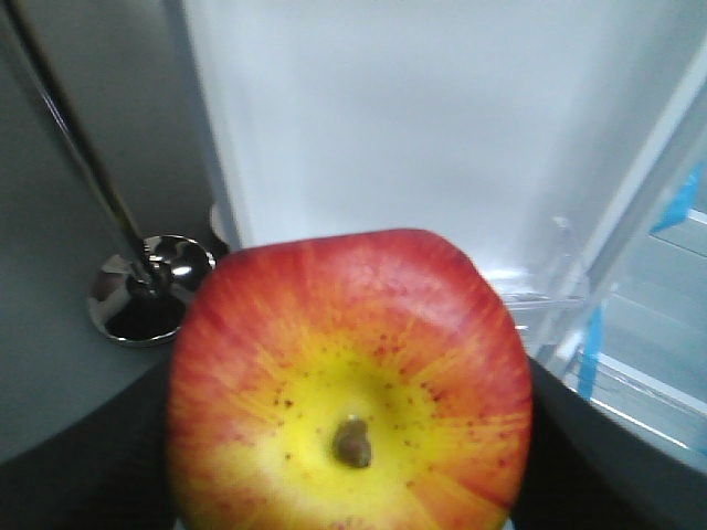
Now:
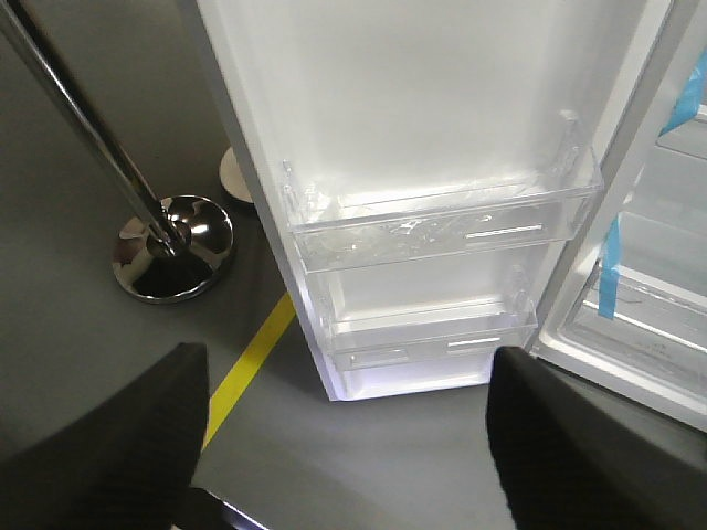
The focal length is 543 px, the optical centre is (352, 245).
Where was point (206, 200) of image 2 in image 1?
[191, 241]
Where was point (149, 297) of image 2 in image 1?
[121, 339]
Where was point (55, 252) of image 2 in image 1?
[31, 282]
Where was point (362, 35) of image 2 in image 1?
[365, 137]
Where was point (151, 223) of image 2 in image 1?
[133, 262]
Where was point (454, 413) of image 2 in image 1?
hidden
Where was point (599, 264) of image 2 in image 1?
[580, 350]
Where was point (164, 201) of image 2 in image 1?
[149, 240]
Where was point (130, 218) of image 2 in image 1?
[112, 255]
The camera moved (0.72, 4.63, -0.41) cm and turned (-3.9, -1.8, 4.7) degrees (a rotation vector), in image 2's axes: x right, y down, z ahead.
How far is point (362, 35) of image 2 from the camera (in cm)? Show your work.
In image 1: (365, 137)
Lens distortion: small
Corrected for the turn = (365, 137) rotated by (3.9, 1.8, -4.7) degrees = (372, 96)
Disparity in y = 96 - 35 = 61 px
Pixels from centre = 96 - 245 = -149 px
Depth = (focal length * move down - pixels from centre * move ahead) / disparity = (543 * 4.63 - (-149) * (-0.41)) / 61 = (2514.09 - 61.09) / 61 = 2453 / 61 = 40.2 cm
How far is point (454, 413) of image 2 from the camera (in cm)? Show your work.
In image 1: hidden, so can't triangulate
Depth by eye: about 110.3 cm
